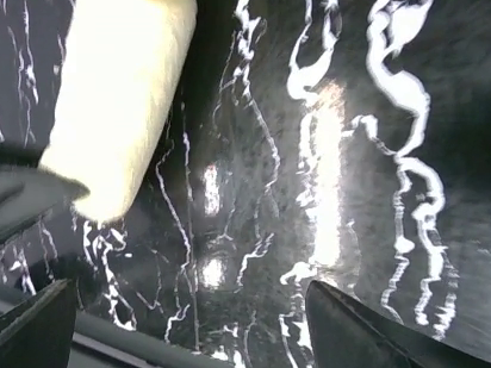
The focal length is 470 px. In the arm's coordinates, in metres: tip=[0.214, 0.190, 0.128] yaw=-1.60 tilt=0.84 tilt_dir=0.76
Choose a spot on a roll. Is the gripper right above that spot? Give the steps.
Roll: at (134, 19)
Going straight down, the gripper lands at: (334, 211)
Offset right in the image ≈ -0.082 m
Offset up in the image ≈ 0.091 m
Image right, in the arm's axes = (cos(yaw), sin(yaw)) = (cos(-1.60), sin(-1.60)) = (-0.029, -1.000)
Image up, in the arm's axes = (-sin(yaw), cos(yaw)) = (1.000, -0.029)
Move = offset right × image right + offset up × image up = -0.082 × (-0.029, -1.000) + 0.091 × (1.000, -0.029) = (0.093, 0.079) m
Goal = tip + move = (0.214, 0.190) + (0.093, 0.079) = (0.307, 0.269) m
Length of the move = √(0.093² + 0.079²) = 0.122 m
Lined up (within 0.02 m)? 0.122 ≥ 0.02, so no
